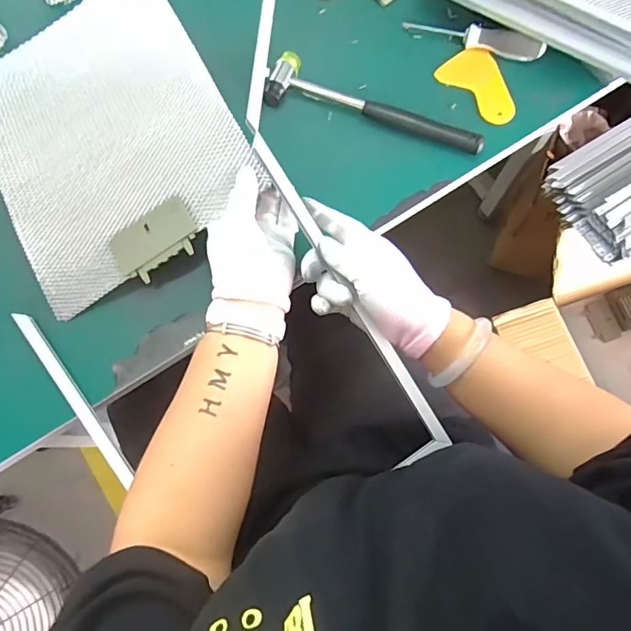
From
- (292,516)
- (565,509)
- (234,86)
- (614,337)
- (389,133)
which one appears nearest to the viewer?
(565,509)

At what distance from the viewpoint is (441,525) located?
0.275 meters

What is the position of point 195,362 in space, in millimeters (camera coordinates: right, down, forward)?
(-99, 38, 397)

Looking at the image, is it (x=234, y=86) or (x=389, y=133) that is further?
(x=389, y=133)

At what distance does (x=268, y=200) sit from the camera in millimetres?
472

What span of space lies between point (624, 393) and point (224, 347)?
972mm

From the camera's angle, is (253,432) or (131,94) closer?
(253,432)

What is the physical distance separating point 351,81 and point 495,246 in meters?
0.835

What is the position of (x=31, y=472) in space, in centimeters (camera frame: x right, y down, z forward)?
(-66.7, 36.8, 112.9)

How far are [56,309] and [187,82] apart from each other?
26.0 centimetres

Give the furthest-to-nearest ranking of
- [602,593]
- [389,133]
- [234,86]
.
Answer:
[389,133] → [234,86] → [602,593]

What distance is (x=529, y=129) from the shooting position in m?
0.523

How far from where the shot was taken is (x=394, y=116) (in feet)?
1.705

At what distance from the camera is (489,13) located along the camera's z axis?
1.757 ft

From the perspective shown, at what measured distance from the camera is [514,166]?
1.097 metres

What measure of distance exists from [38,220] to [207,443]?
0.992ft

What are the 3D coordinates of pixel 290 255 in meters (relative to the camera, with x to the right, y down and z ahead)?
(-0.024, -0.057, 0.457)

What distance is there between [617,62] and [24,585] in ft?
4.008

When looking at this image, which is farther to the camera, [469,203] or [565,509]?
[469,203]

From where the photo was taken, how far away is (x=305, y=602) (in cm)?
24.7

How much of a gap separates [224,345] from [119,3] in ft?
1.387

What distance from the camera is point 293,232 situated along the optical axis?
19.09 inches

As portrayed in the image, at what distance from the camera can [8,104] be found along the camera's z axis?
0.522 m
